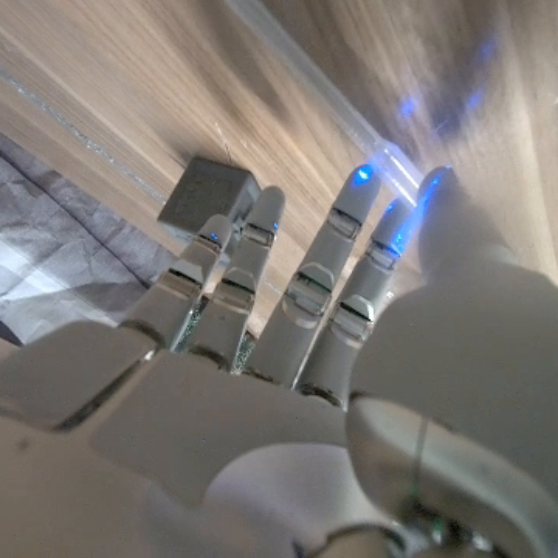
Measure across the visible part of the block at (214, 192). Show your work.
Actual size ≈ 5.3 cm
Edge pixels: (191, 235), (230, 166)
Size in pixels = √((230 - 191)² + (235 - 166)²) = 79 px
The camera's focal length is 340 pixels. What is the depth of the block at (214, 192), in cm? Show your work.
Distance from the camera = focal length × actual size / size in pixels = 340 × 5.3 / 79 = 22.8 cm
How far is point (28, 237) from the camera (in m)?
0.533
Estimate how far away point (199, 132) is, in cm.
22.5
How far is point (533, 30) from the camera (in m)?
0.093
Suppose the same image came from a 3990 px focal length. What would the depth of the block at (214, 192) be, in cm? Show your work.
Distance from the camera = focal length × actual size / size in pixels = 3990 × 5.3 / 79 = 267.7 cm
